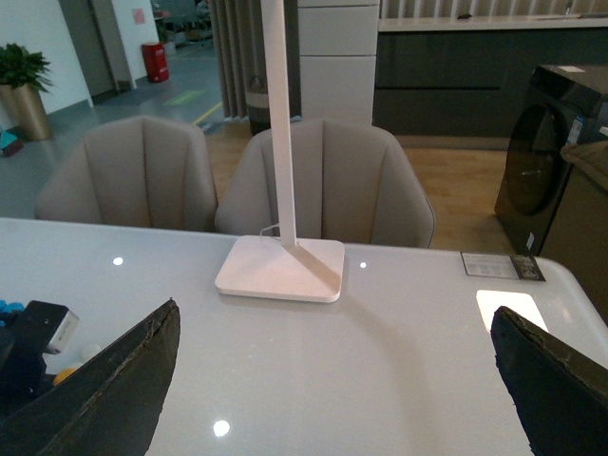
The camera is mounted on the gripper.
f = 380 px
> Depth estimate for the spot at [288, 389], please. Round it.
51 centimeters.
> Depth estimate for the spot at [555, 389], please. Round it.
8 centimeters.
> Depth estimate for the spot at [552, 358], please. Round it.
8 centimeters.
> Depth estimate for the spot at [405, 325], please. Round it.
60 centimeters.
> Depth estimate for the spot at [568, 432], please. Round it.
7 centimeters.
